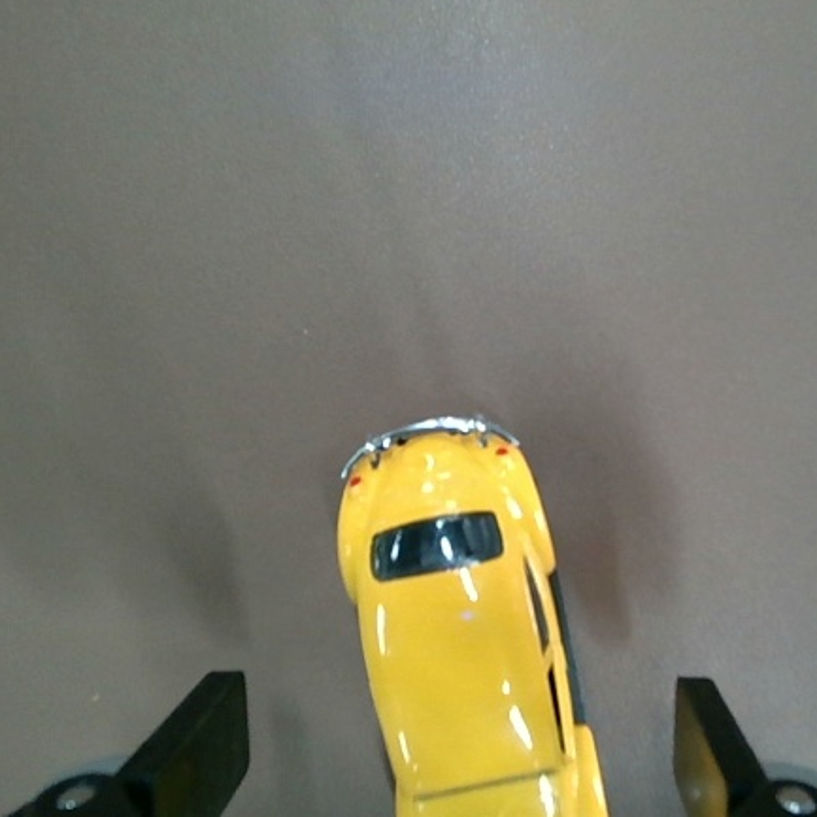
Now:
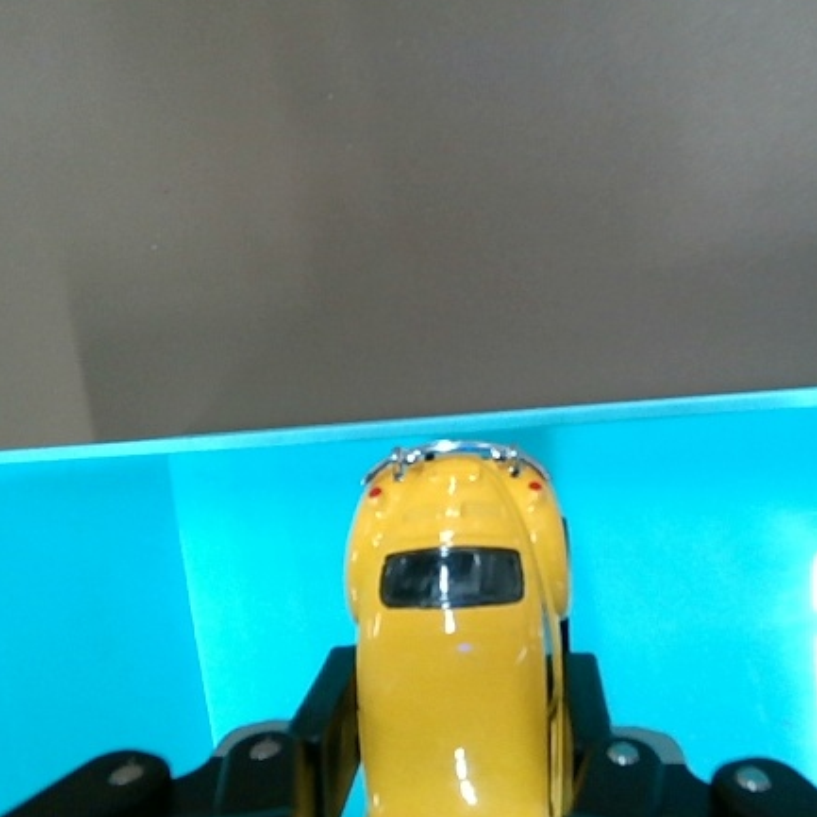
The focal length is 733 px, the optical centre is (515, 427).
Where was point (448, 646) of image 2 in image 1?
moved
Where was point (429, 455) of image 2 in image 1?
moved
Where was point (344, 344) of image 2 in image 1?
out of view
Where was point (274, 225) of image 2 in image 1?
out of view
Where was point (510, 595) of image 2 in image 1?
moved
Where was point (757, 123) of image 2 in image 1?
[659, 759]
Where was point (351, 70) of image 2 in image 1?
[16, 756]
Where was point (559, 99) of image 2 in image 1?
[368, 761]
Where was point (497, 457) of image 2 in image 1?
moved
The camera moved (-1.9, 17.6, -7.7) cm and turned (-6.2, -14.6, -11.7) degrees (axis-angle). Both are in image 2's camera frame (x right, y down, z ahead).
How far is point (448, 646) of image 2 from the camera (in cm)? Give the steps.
Same point in image 1: it moved, so can't triangulate
Depth by eye ≈ 13.9 cm
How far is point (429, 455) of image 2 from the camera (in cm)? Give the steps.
Same point in image 1: it moved, so can't triangulate
Depth by eye ≈ 15.7 cm
